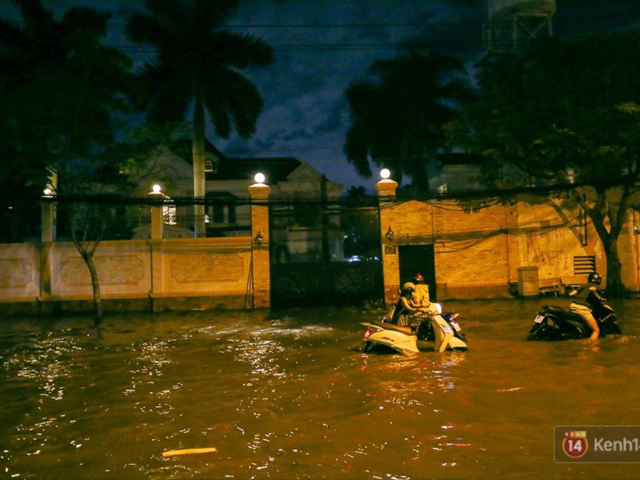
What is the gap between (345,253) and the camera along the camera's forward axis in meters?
18.1

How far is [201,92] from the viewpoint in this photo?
22520 mm

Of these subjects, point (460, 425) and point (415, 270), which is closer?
point (460, 425)

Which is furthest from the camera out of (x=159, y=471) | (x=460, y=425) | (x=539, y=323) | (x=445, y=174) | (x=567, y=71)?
(x=445, y=174)

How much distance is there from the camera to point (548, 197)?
1796 cm

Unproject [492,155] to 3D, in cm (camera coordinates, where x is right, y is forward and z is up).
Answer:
(510, 1664, 251)

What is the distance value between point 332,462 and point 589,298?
262 inches

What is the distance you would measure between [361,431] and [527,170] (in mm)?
13462

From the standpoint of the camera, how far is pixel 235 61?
2245 centimetres

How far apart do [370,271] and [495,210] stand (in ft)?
14.9

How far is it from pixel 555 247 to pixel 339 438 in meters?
15.1

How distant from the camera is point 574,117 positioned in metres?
15.6

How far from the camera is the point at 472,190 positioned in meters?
17.3

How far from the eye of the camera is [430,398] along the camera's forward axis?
6.54 meters

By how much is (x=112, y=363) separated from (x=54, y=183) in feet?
33.2

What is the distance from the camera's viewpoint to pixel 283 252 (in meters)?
17.9

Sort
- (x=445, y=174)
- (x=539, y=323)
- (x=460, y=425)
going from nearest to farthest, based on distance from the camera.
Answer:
(x=460, y=425)
(x=539, y=323)
(x=445, y=174)

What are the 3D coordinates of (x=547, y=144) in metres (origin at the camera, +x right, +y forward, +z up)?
(6.48, 15.95, 2.72)

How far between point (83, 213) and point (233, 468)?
554 inches

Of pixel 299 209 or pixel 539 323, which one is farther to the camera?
pixel 299 209

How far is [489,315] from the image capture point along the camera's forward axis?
14.3m

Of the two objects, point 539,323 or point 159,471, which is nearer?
point 159,471

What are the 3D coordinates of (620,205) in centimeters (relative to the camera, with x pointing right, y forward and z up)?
(909, 1689, 104)
